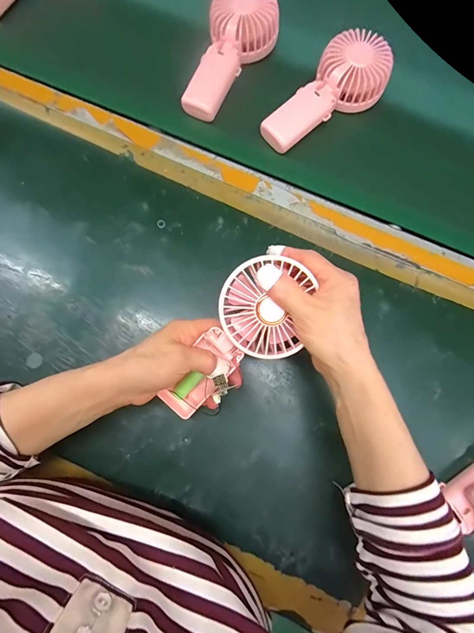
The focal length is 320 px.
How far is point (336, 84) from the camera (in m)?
0.38
